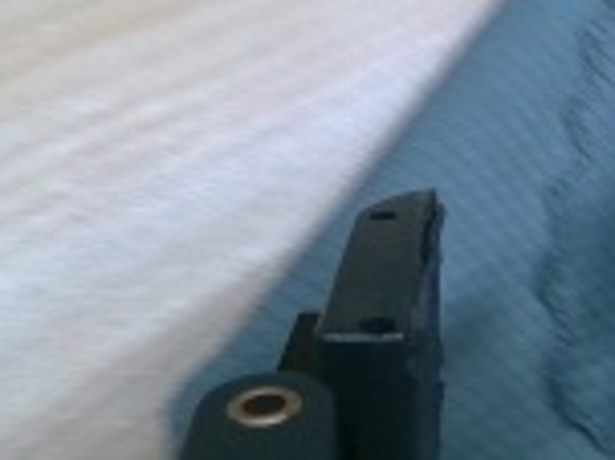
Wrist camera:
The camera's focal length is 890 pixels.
Point (226,376) sits 0.124 meters from the camera.
Point (295,388) sits 0.073 meters from the camera.
Point (144,30) sits 0.144 meters from the camera.
Point (417,250) sits 0.088 meters from the camera.
Point (148,449) sits 0.121 meters from the camera.
Point (124,258) sits 0.130 meters from the camera.
